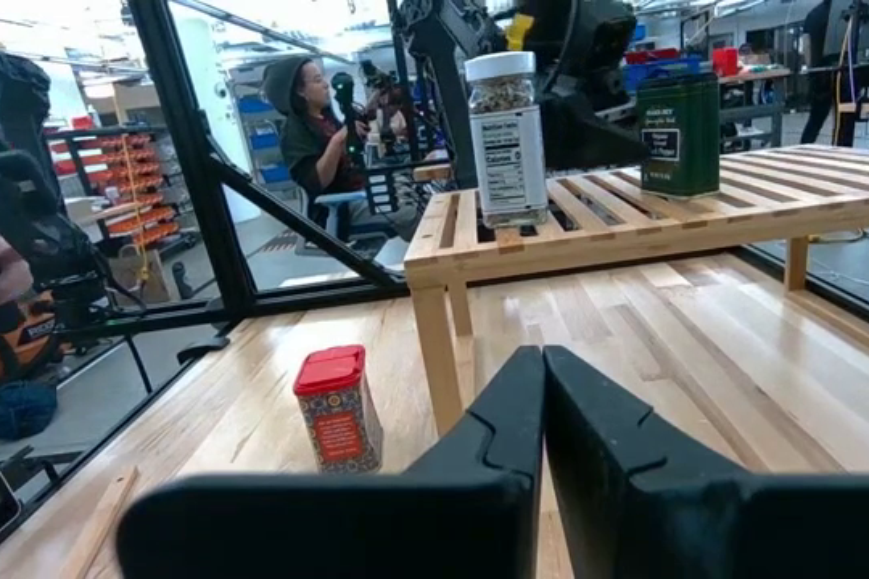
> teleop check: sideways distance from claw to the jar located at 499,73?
7 mm left.
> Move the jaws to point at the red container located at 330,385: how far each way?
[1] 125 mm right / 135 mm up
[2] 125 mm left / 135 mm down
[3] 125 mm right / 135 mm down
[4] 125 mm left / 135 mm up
2
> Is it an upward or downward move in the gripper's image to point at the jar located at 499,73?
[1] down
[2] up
2
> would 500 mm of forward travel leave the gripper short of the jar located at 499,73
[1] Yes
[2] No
2
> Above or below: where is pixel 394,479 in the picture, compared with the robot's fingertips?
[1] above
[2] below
2
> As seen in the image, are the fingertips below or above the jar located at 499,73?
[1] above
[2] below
2
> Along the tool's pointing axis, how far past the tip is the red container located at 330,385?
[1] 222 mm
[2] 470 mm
1
